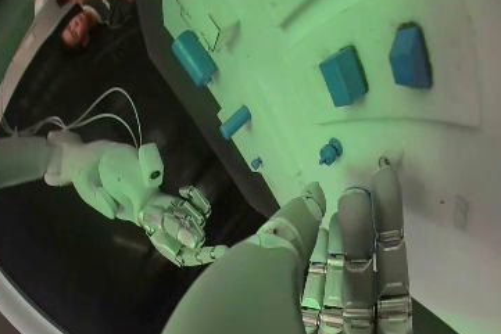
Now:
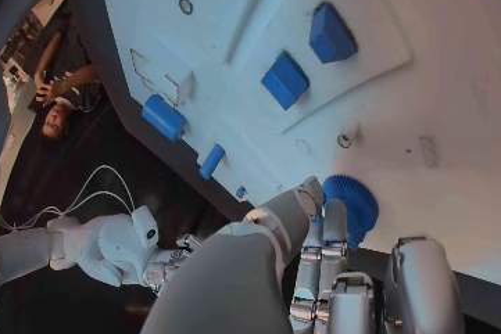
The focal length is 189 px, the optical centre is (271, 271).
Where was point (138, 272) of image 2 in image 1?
[134, 209]
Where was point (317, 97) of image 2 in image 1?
[370, 108]
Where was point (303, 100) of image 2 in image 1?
[356, 105]
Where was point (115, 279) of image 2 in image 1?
[110, 210]
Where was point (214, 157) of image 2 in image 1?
[238, 119]
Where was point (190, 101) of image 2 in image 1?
[228, 51]
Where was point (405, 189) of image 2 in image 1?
[426, 234]
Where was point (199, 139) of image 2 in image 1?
[226, 93]
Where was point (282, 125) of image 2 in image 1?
[323, 117]
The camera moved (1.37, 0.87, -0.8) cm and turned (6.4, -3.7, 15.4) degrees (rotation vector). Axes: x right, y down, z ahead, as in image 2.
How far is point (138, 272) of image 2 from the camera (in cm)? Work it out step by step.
Match in image 1: (134, 209)
Lens distortion: too large to triangulate
Depth by eye ≈ 29.2 cm
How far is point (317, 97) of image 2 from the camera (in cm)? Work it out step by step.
Match in image 1: (370, 108)
Lens distortion: too large to triangulate
Depth by eye ≈ 9.6 cm
